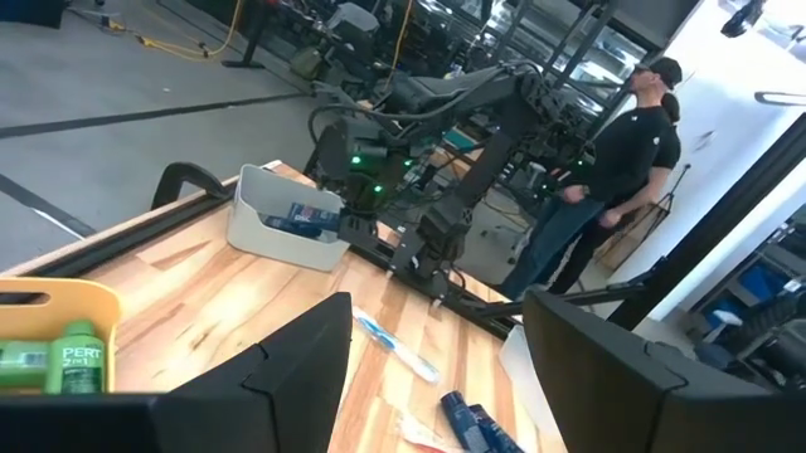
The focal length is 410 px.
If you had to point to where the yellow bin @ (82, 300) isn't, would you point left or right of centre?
right
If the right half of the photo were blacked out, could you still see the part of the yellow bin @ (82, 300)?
yes
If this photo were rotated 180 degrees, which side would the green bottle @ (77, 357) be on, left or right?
right
